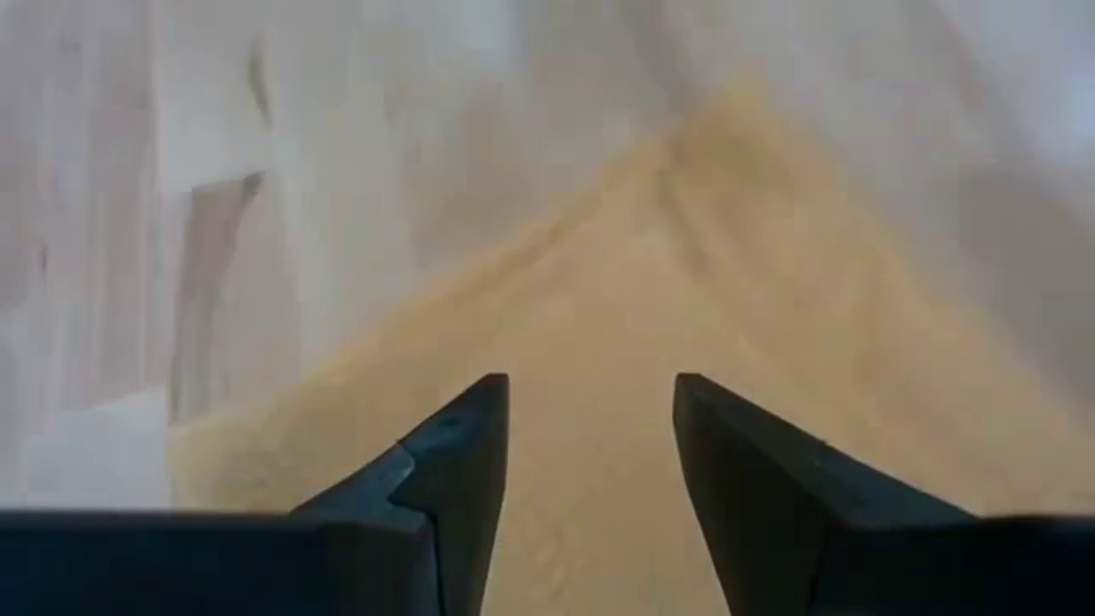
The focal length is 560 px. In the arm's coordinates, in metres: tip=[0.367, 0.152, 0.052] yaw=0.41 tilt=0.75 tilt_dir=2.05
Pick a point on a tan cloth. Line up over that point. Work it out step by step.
Tan cloth: at (721, 267)
Spot straight below the gripper: (591, 450)
Offset right in the picture: about 0.046 m
Offset up in the picture: about 0.060 m
Picture right, in the arm's axes = (cos(yaw), sin(yaw)) = (cos(0.41), sin(0.41)) = (0.917, 0.399)
Picture up, in the arm's axes = (-sin(yaw), cos(yaw)) = (-0.399, 0.917)
Move = offset right * picture right + offset up * picture up = 0.046 * (0.917, 0.399) + 0.060 * (-0.399, 0.917) = (0.018, 0.073) m
Goal = tip + move = (0.367, 0.152) + (0.018, 0.073) = (0.385, 0.225) m
Length of the move = sqrt(0.018^2 + 0.073^2) = 0.075 m
Lined up before the move (within 0.02 m)? 0.075 >= 0.02, so no
